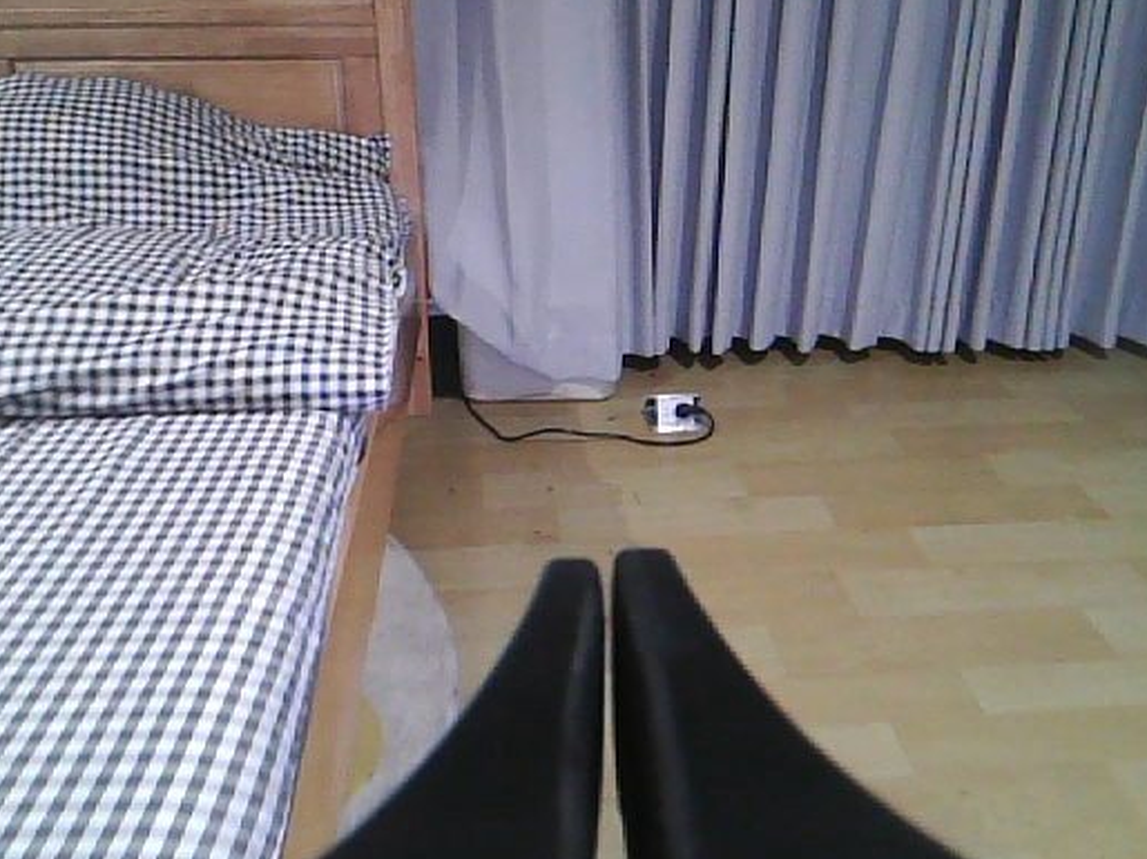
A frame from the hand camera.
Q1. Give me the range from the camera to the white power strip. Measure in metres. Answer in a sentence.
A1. It's 2.294m away.

